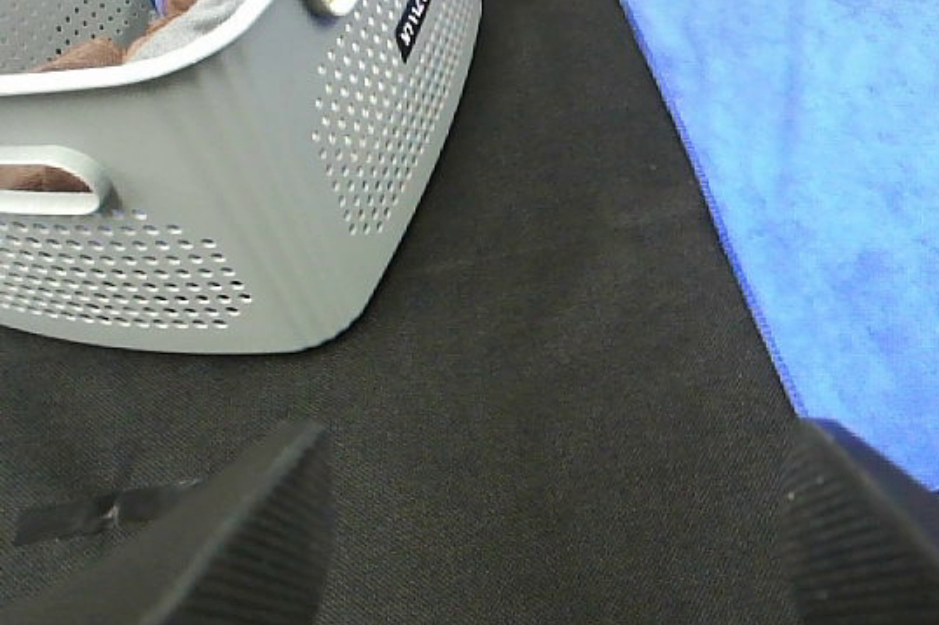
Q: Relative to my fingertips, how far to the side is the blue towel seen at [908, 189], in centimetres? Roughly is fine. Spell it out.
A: twenty centimetres to the right
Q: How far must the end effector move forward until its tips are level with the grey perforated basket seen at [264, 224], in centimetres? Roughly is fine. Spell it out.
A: twenty-five centimetres
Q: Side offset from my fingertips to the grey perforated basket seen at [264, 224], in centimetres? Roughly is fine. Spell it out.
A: twelve centimetres to the left
